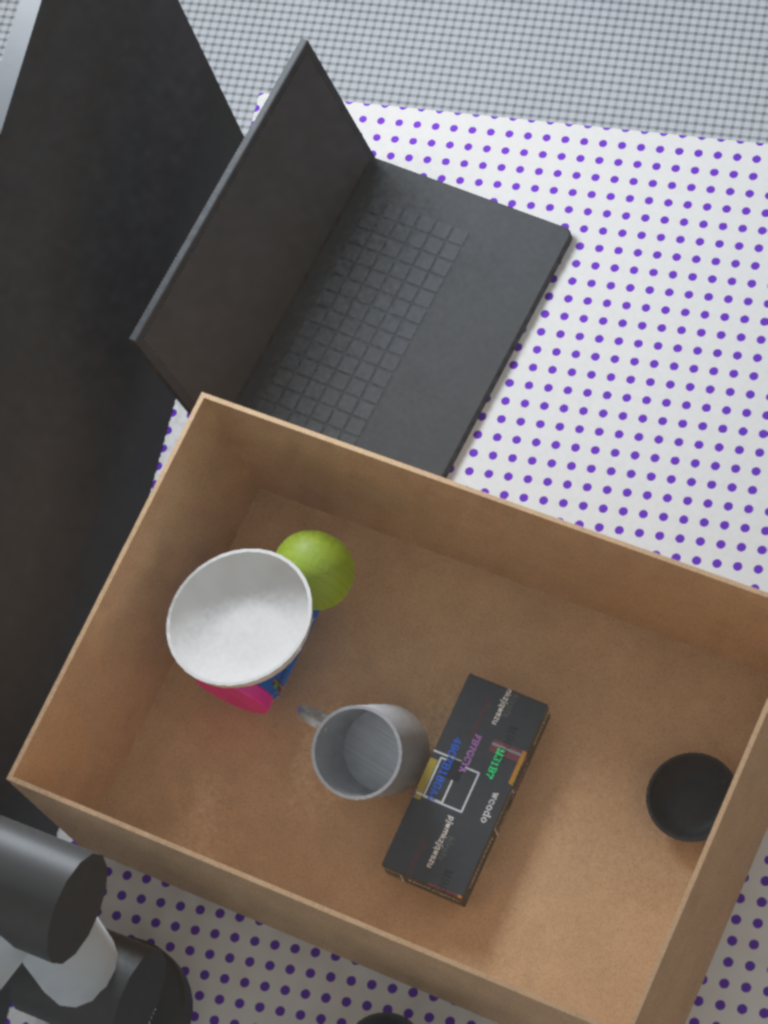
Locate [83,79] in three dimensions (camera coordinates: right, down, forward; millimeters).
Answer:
(-282, -406, 2618)

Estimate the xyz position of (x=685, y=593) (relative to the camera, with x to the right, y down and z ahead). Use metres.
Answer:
(0.268, 0.073, 2.479)

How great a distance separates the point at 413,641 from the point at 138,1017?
455mm

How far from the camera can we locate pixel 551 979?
2.522m

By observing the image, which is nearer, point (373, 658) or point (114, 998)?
point (114, 998)

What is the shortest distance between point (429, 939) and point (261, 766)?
23.9cm

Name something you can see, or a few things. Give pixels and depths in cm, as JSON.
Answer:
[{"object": "box", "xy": [466, 790], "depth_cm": 256.4}]

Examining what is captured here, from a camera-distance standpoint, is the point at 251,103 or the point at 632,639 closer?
the point at 632,639

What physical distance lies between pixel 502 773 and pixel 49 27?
0.796m

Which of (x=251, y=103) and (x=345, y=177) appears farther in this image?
(x=251, y=103)

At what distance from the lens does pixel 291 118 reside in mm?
2715

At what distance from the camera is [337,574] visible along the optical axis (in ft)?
8.439

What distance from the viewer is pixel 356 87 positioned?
12.417 feet

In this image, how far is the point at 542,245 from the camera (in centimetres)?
280.0

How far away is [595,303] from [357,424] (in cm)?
26.7

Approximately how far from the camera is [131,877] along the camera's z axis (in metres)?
2.642

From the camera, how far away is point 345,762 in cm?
262.6

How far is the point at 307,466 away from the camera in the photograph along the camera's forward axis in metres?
2.629
